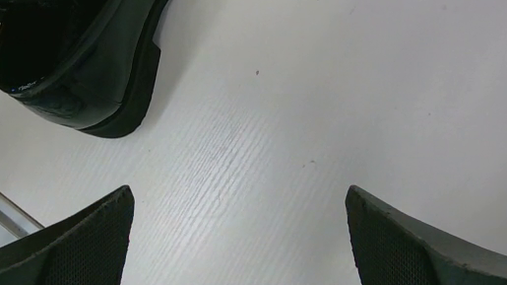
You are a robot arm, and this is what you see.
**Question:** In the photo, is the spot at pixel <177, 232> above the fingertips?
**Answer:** No.

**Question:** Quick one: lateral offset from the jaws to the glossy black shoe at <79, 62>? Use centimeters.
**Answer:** About 10.1 centimeters to the left, I think.

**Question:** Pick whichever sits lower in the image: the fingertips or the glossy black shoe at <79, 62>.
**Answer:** In the image, the fingertips appear lower than the glossy black shoe at <79, 62>.

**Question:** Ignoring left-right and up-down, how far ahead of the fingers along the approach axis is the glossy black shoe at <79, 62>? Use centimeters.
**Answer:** The glossy black shoe at <79, 62> is 11.6 centimeters ahead.

